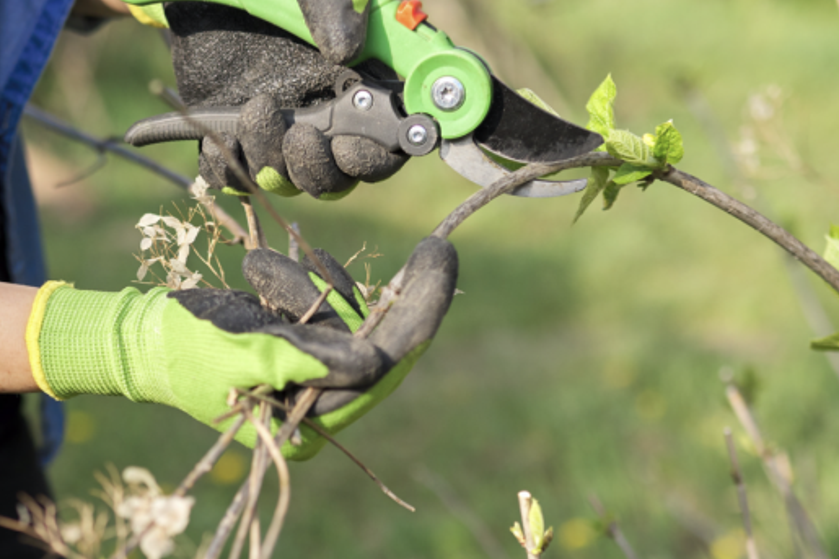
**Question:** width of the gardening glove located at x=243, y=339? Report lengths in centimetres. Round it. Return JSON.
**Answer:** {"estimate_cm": 8}

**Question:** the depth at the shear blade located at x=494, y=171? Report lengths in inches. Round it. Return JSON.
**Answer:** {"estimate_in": 28}

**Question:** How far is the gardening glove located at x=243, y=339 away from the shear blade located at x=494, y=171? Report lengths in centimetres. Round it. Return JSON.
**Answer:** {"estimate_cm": 21}

